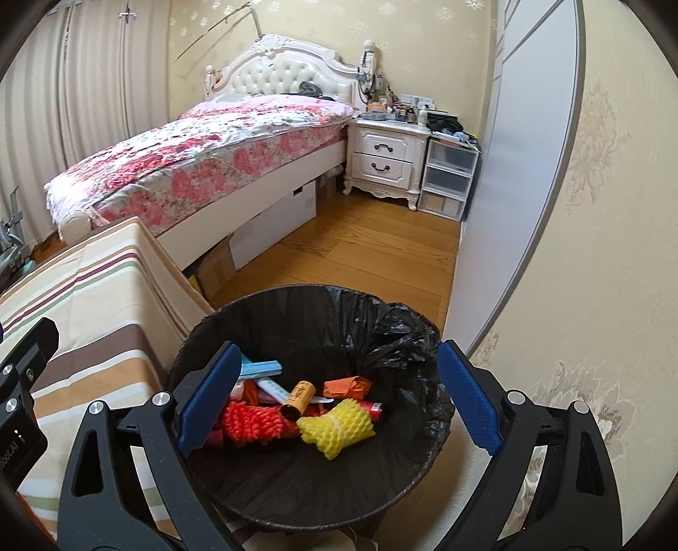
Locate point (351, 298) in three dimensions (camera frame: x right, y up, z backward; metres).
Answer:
(0.014, -0.030, -0.312)

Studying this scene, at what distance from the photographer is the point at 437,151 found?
4.780ft

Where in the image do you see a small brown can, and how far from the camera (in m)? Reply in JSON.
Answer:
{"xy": [298, 396], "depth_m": 0.258}

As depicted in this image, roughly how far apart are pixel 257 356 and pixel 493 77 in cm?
194.6

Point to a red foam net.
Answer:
(250, 422)

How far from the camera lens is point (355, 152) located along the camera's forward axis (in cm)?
162.2

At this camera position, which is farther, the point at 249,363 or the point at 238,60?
the point at 238,60

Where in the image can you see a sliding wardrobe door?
[508, 170]

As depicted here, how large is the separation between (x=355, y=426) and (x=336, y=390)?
6.7 cm

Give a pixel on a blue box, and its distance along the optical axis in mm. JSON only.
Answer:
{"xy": [260, 368], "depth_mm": 286}

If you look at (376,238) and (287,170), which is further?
(376,238)

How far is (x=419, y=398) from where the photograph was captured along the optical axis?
0.237m

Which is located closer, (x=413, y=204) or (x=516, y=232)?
(x=516, y=232)

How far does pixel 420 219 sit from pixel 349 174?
0.577m

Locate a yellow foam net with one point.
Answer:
[339, 426]

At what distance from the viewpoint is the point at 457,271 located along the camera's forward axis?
1133mm

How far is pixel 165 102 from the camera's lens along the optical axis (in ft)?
6.911

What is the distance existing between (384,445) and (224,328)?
0.737 ft

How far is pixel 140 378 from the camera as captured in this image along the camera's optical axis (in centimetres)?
13.5

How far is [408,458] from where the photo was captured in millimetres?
188

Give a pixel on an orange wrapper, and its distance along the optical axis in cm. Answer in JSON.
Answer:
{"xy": [345, 386], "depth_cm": 28.7}

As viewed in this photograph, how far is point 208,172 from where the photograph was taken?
2.518 feet

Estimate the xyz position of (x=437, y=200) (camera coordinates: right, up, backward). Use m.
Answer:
(0.657, 0.494, -1.633)
